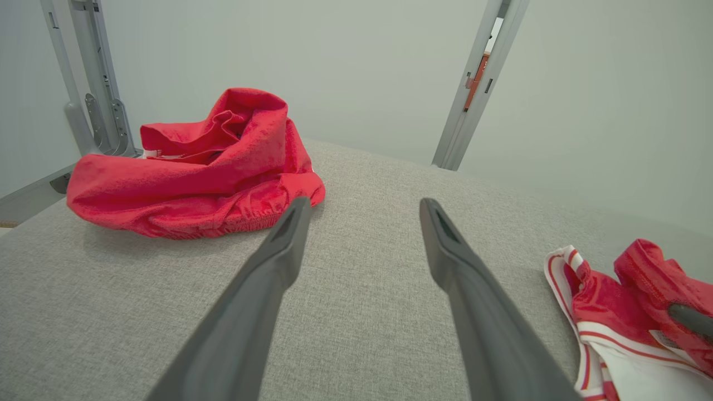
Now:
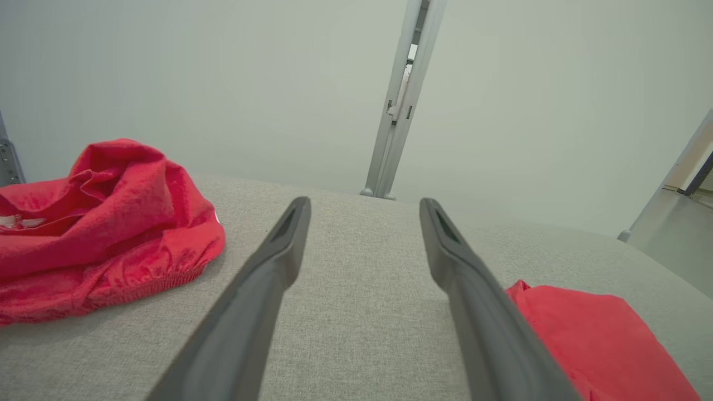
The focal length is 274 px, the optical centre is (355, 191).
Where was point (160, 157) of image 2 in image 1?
[283, 105]
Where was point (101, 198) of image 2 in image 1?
[236, 137]
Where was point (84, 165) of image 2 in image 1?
[222, 107]
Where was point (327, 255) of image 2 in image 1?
[414, 214]
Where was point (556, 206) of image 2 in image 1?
[642, 200]
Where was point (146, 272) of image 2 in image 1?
[268, 206]
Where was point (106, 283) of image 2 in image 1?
[237, 211]
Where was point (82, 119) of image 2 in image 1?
[177, 83]
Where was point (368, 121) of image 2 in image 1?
[443, 94]
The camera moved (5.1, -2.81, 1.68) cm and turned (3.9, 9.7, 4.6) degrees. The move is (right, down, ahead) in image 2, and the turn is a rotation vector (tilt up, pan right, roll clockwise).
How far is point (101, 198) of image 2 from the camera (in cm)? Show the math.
In image 1: (236, 137)
Lens distortion: too large to triangulate
Depth: about 21.1 cm
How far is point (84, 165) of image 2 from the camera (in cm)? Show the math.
In image 1: (222, 107)
Lens distortion: too large to triangulate
Depth: about 21.0 cm
